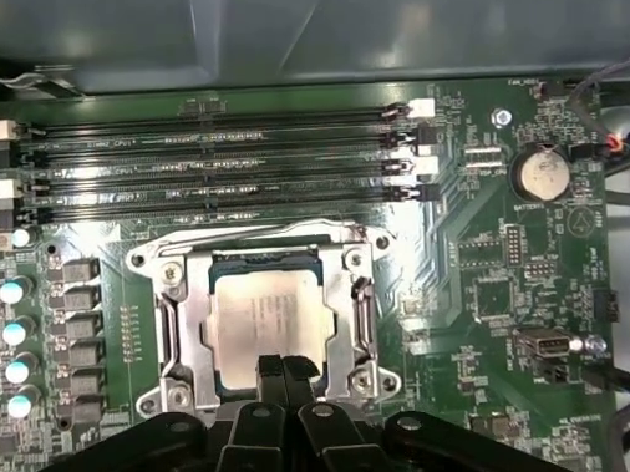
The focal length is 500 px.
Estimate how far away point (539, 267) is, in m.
0.20
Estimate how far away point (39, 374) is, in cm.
18.4
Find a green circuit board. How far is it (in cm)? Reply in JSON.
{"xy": [492, 258], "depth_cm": 19.7}
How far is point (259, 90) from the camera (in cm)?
18.8
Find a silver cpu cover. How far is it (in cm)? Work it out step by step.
Pixel: (237, 302)
Opposite edges: (156, 324), (375, 309)
Span in pixels = sqrt((375 - 156)**2 + (324 - 309)**2) = 220 px
Real span ~ 8.2 cm
Depth = focal length * real span / span in pixels = 500 * 8.2 / 220 = 18.6 cm
